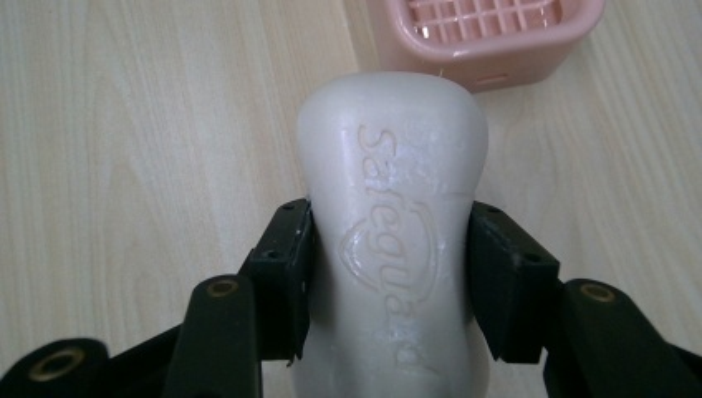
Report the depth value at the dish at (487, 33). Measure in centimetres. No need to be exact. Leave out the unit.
14
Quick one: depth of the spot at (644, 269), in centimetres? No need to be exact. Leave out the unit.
16
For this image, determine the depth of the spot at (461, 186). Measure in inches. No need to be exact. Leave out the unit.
3
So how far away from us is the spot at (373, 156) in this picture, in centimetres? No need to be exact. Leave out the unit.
7
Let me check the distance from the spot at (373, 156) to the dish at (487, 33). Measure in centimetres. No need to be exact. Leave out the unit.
10
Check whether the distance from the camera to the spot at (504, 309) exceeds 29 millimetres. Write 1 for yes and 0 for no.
1
